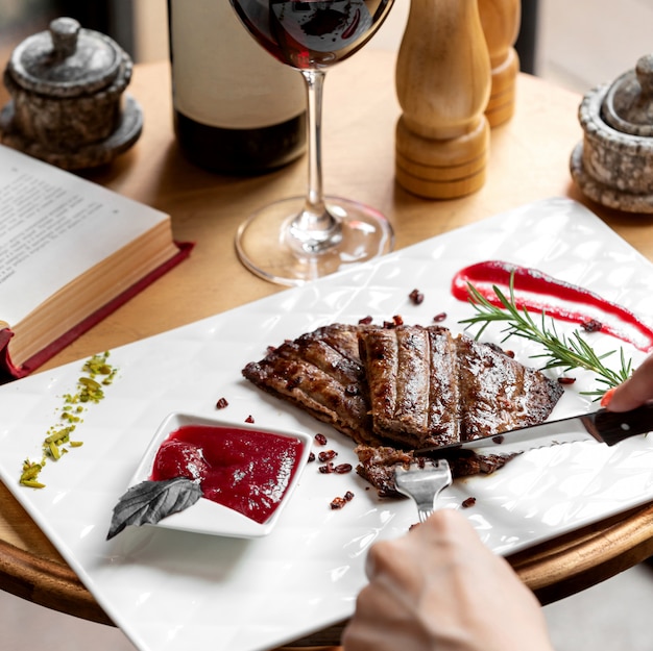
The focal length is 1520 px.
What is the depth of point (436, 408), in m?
0.70
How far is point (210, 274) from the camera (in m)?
0.83
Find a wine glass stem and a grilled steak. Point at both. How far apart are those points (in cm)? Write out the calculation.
Wine glass stem: pixel (315, 209), depth ≈ 84.4 cm
Grilled steak: pixel (406, 383), depth ≈ 70.8 cm
Offset across the image ≈ 10.1 cm
Depth offset = 84.4 - 70.8 = 13.6 cm
Total distance = √(offset across the image² + depth offset²) = √(10.1² + 13.6²) = 16.9 cm
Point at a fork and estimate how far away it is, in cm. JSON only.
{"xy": [424, 484], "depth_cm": 66.2}
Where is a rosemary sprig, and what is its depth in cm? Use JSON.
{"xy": [548, 339], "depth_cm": 74.3}
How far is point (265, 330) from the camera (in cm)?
76.3
